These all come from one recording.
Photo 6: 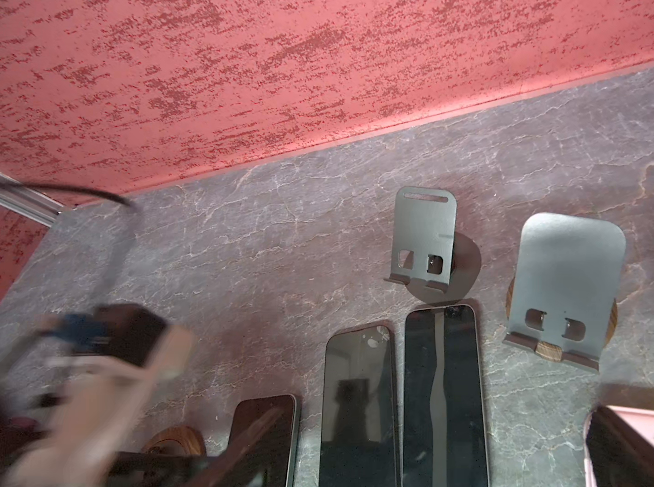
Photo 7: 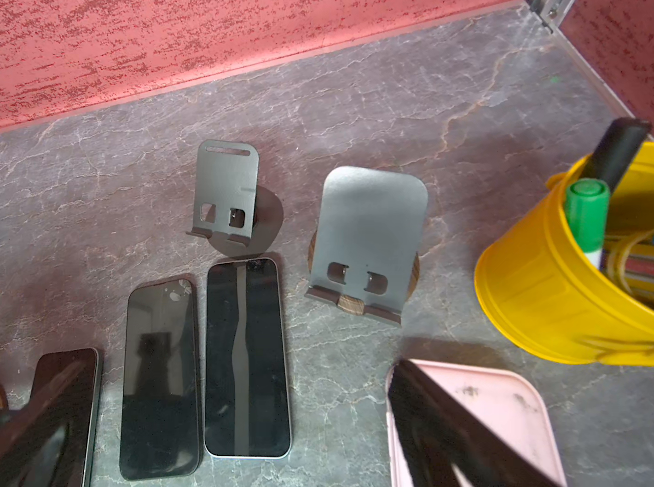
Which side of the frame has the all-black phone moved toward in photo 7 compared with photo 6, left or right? left
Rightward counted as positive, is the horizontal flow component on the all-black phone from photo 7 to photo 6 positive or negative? positive
